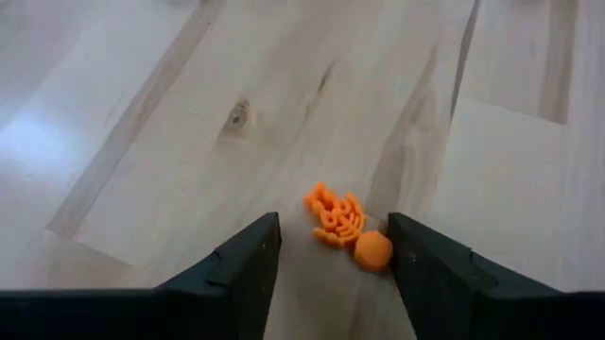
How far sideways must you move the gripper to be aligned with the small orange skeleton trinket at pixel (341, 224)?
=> 0.1 inches right.
